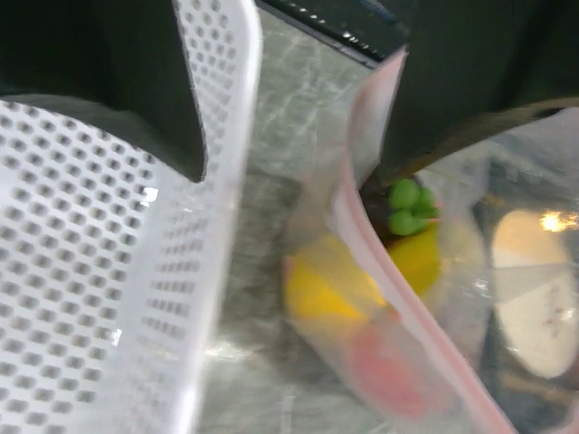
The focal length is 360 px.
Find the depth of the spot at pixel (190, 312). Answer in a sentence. The range from the camera to the spot at pixel (190, 312) is 0.174 metres.
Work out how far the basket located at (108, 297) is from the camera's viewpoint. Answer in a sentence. Relative to the camera, the basket located at (108, 297) sits at a depth of 0.222 metres.
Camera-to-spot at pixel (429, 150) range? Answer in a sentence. The picture puts the spot at pixel (429, 150) at a depth of 0.103 metres.
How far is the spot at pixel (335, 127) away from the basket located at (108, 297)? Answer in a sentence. The spot at pixel (335, 127) and the basket located at (108, 297) sit about 0.253 metres from each other.
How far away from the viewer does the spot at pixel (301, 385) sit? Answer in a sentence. The spot at pixel (301, 385) has a depth from the camera of 0.278 metres.
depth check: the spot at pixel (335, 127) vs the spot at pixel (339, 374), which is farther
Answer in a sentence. Of the spot at pixel (335, 127) and the spot at pixel (339, 374), the one with the larger depth is the spot at pixel (335, 127).
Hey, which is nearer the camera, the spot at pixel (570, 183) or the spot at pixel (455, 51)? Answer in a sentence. Of the two, the spot at pixel (570, 183) and the spot at pixel (455, 51), the one nearest the camera is the spot at pixel (455, 51).
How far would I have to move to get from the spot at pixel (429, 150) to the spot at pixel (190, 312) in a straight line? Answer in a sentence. Taking depth into account, the spot at pixel (429, 150) and the spot at pixel (190, 312) are 0.130 metres apart.
